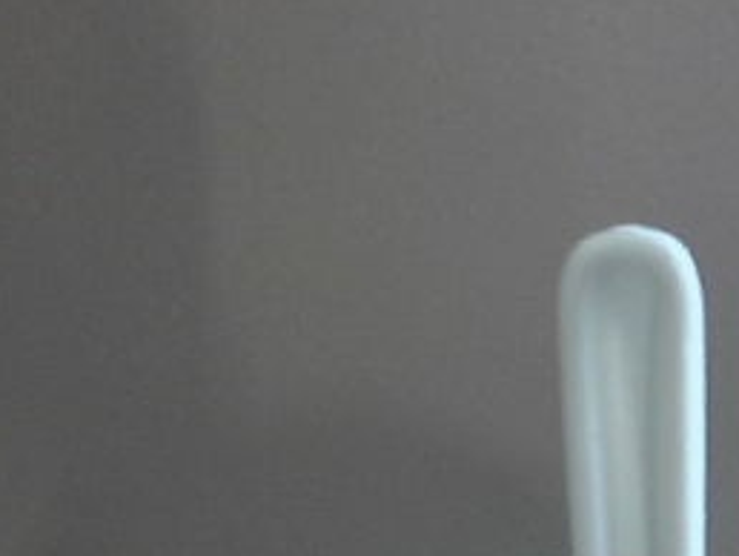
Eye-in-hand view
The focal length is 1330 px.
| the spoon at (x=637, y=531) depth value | 0.210 m. |
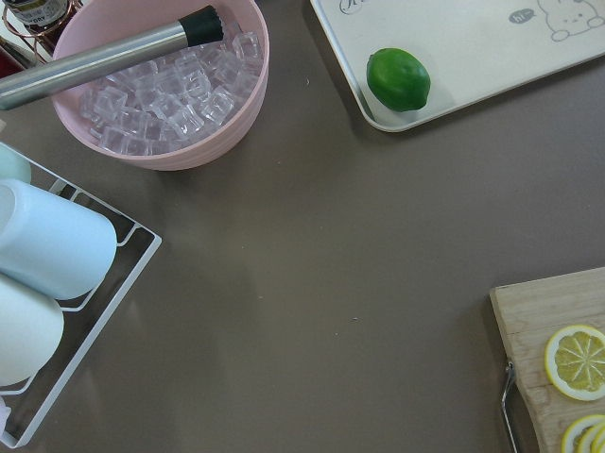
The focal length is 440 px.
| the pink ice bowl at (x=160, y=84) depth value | 0.405 m. |
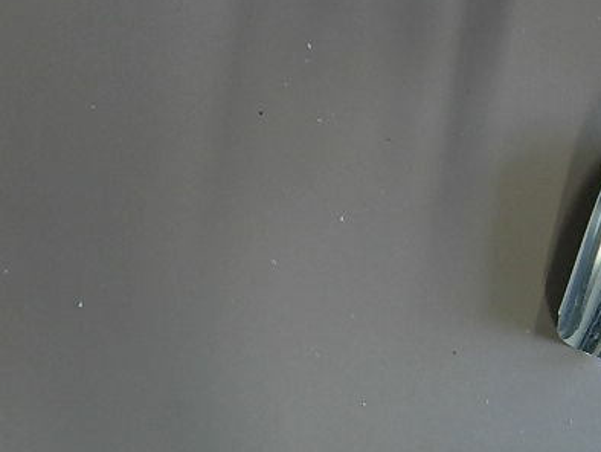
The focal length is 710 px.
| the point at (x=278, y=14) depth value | 0.376 m. |
